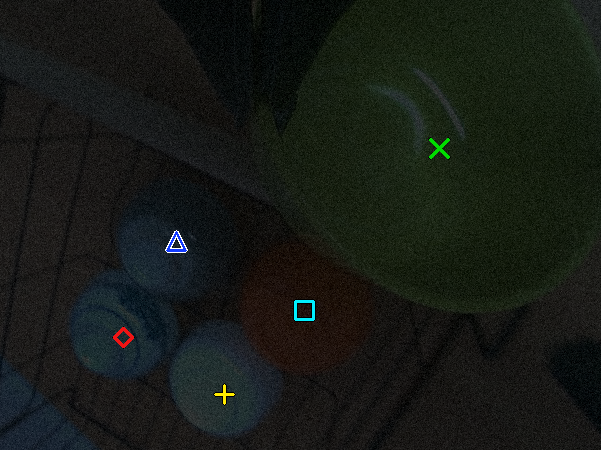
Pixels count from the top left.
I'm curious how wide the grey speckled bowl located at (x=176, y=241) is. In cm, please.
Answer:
Best guess: 9.8 centimeters.
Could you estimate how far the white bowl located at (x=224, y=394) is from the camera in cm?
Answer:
Close to 36.6 centimeters.
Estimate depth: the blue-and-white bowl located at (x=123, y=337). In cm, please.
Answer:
The blue-and-white bowl located at (x=123, y=337) sits about 38.9 centimeters away.
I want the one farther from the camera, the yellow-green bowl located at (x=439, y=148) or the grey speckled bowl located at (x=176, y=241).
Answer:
The more distant is the grey speckled bowl.
